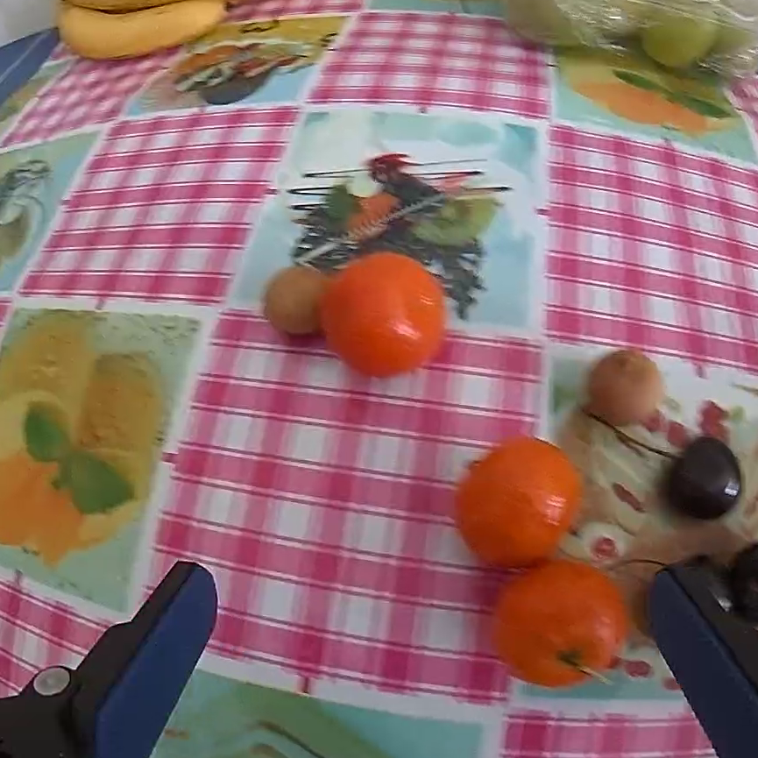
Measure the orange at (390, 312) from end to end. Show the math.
Physical size ≈ 3.9 cm
Endpoints: (324, 329), (444, 299)
Size in the image = √((444 − 324)² + (329 − 299)²) = 124 px
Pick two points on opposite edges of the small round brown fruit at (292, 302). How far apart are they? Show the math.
Physical size ≈ 2.4 cm
Endpoints: (288, 333), (299, 265)
Size in the image = √((299 − 288)² + (333 − 265)²) = 69 px
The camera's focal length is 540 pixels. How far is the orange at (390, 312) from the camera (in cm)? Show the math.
Distance from the camera = focal length × physical size / size in the image = 540 × 3.9 / 124 = 17.0 cm
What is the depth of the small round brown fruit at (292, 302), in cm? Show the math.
Distance from the camera = focal length × physical size / size in the image = 540 × 2.4 / 69 = 18.8 cm
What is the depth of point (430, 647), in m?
0.15
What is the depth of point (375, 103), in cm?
24.1
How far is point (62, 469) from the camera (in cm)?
17.6
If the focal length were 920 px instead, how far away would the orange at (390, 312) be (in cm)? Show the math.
Distance from the camera = focal length × physical size / size in the image = 920 × 3.9 / 124 = 28.9 cm
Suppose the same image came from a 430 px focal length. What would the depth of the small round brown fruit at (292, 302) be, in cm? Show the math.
Distance from the camera = focal length × physical size / size in the image = 430 × 2.4 / 69 = 15.0 cm
